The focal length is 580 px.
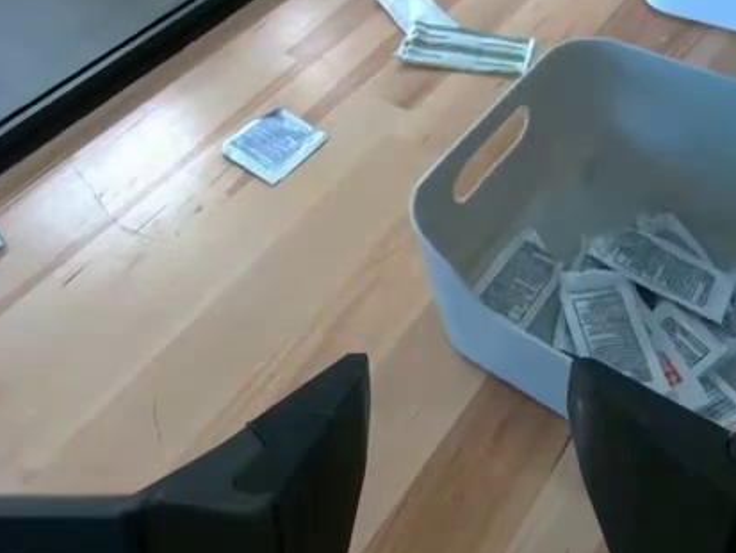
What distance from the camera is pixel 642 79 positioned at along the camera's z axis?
24.7 centimetres

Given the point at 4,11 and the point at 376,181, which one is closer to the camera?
the point at 376,181

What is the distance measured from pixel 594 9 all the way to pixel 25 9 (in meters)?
2.626

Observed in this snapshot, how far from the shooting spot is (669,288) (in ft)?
0.796

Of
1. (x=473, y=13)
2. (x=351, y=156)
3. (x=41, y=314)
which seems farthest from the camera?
(x=473, y=13)

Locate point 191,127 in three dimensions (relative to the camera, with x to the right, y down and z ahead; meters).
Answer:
(-0.111, -0.094, 0.381)

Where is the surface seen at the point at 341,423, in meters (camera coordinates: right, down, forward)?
(-0.004, 0.020, 0.081)

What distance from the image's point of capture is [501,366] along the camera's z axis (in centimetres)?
23.4

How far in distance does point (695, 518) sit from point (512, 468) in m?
0.171

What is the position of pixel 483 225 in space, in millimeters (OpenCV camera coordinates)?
(55, -24, 268)

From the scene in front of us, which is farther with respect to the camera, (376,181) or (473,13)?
(473,13)

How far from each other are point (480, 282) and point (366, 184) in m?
0.096

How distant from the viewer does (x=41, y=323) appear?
0.305 metres

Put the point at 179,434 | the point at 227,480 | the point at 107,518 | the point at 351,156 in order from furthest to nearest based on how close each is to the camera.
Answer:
1. the point at 351,156
2. the point at 179,434
3. the point at 227,480
4. the point at 107,518

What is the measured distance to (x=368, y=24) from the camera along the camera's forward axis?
0.425 meters

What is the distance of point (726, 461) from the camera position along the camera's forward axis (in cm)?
6.3

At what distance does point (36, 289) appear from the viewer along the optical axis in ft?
1.046

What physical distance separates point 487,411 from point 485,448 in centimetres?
1.6

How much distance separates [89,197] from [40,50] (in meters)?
2.250

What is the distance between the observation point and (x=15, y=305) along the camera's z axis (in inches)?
12.41

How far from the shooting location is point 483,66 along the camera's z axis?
14.86 inches

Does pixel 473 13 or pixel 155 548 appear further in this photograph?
pixel 473 13

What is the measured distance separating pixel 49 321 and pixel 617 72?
30.0 centimetres
